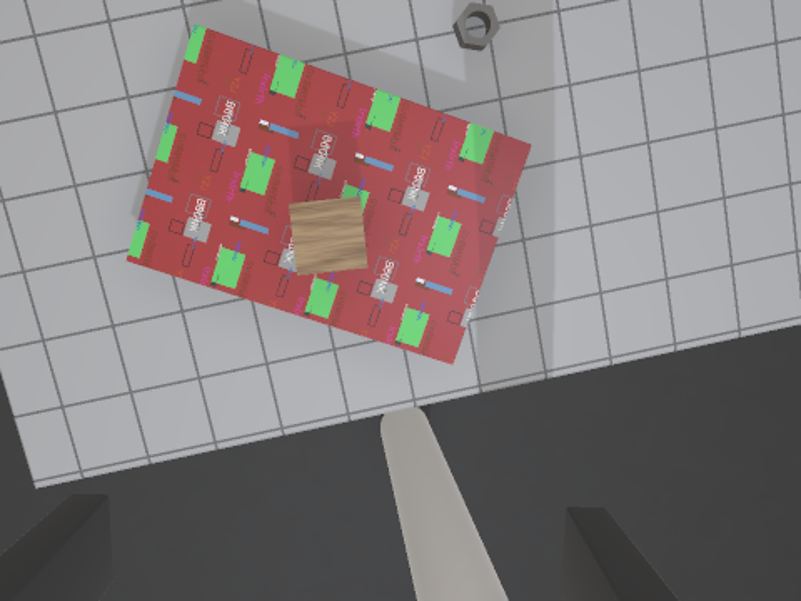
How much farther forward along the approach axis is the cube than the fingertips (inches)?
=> 9.7 inches
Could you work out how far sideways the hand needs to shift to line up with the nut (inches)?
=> 2.9 inches right
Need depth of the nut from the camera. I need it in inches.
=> 16.8 inches
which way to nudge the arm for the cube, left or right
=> left
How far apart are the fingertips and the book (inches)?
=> 12.2 inches
